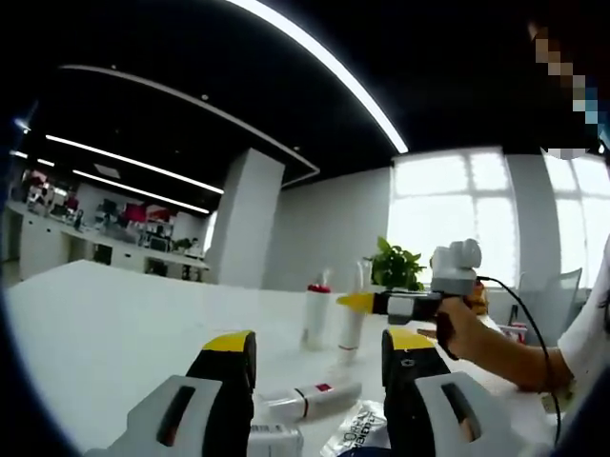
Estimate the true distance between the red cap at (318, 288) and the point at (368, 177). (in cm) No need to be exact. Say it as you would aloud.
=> Two hundred eighty-six centimetres.
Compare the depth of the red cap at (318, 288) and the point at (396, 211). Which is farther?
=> The point at (396, 211).
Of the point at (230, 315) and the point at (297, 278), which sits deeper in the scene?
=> The point at (297, 278).
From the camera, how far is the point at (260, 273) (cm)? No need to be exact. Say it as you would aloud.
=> Two hundred ninety-seven centimetres.
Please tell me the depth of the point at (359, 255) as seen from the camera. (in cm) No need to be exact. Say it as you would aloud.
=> Two hundred seventy-three centimetres.
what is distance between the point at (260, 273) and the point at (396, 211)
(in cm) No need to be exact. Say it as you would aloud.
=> Two hundred fifteen centimetres.
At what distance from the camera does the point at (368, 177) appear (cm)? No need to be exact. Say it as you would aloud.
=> Two hundred ninety-one centimetres.
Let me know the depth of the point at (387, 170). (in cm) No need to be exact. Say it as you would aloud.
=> Two hundred seventy centimetres.
